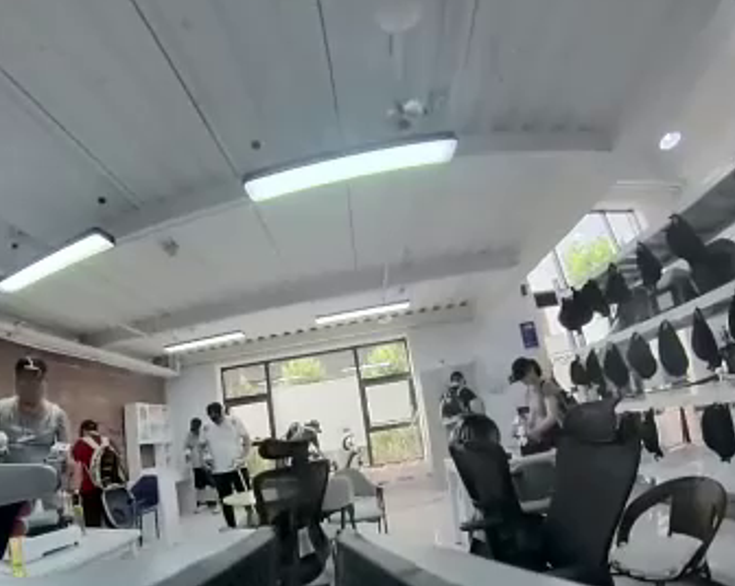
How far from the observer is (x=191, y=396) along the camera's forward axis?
4.258 m

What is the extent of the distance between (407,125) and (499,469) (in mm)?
1642

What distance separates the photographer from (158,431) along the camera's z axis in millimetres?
3966

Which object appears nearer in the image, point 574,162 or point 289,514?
point 289,514

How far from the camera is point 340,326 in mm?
4833

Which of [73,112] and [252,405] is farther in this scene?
[252,405]

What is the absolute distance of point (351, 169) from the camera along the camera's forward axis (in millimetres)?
1843

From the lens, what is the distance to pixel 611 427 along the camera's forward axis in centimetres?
103.1

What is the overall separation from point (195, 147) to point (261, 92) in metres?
0.532

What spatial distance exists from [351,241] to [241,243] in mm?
1032

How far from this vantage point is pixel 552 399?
2.457 meters

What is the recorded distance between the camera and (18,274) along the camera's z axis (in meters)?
1.622

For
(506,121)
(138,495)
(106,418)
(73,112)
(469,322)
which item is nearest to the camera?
(73,112)

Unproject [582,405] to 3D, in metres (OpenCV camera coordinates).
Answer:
(0.942, 0.432, 1.268)

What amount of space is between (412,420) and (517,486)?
267.1cm

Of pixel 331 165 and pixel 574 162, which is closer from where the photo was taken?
pixel 331 165

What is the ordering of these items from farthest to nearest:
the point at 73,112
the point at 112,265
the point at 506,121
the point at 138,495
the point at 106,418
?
the point at 106,418 → the point at 138,495 → the point at 112,265 → the point at 506,121 → the point at 73,112

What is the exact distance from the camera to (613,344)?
1829 millimetres

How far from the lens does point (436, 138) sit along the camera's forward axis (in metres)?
1.773

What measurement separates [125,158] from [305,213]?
54.74 inches

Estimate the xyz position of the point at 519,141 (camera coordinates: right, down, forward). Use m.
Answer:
(1.042, -1.057, 2.211)

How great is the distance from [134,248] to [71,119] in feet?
4.444

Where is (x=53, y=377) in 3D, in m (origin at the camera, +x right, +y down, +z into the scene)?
(-3.902, 0.853, 2.893)
